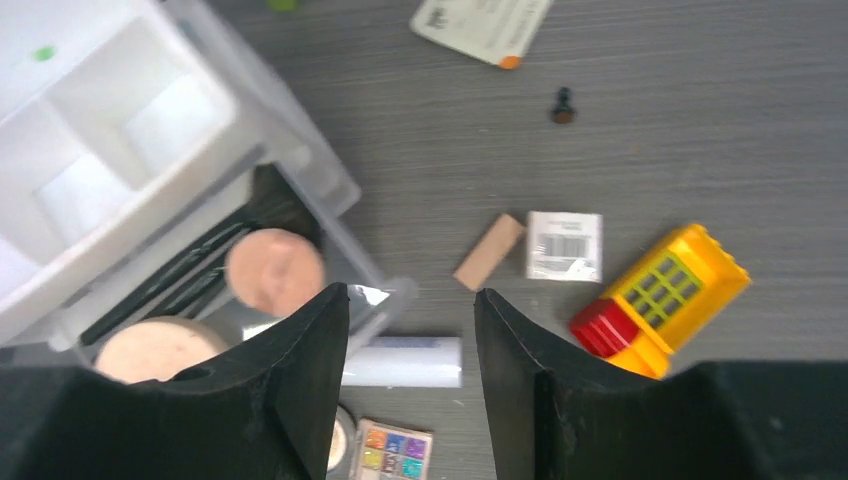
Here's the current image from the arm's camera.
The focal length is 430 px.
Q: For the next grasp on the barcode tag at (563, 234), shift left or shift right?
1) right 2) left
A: 1
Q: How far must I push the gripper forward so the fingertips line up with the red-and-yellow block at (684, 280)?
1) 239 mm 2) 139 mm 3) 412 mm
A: 2
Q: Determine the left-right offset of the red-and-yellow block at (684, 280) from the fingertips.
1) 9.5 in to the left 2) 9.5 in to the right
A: 2
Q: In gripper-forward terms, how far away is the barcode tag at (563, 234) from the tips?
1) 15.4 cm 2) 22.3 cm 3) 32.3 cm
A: 1
